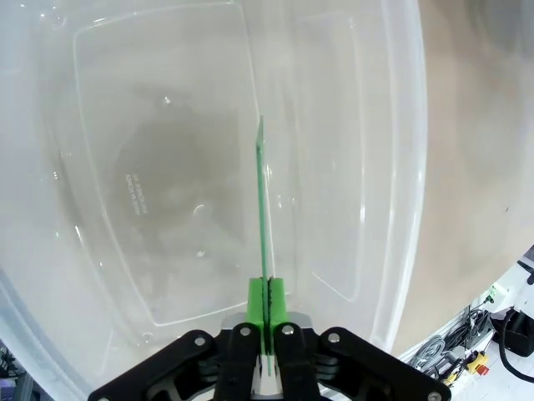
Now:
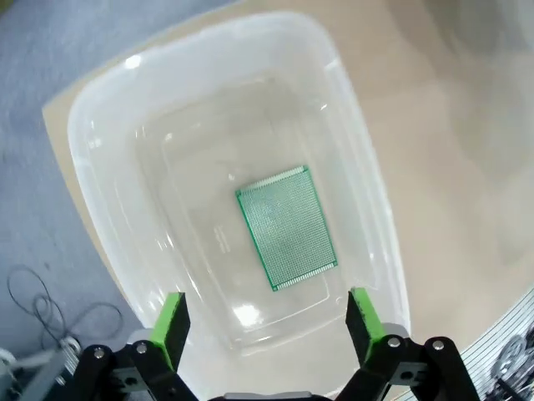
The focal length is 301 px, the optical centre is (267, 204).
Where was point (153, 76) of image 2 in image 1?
out of view
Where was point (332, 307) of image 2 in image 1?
hidden
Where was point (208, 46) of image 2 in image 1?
out of view
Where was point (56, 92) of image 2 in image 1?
out of view
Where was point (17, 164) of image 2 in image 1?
out of view
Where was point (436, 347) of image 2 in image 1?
on the gripper
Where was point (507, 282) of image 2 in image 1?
[456, 292]
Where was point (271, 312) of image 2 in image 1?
[193, 304]
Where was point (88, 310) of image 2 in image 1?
out of view
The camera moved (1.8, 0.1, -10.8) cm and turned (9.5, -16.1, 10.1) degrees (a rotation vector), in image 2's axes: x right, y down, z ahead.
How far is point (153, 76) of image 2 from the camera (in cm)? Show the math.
Match in image 1: out of view, so can't triangulate
Depth ≈ 21.1 cm
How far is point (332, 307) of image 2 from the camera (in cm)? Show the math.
Match in image 1: hidden, so can't triangulate
Depth ≈ 34.5 cm
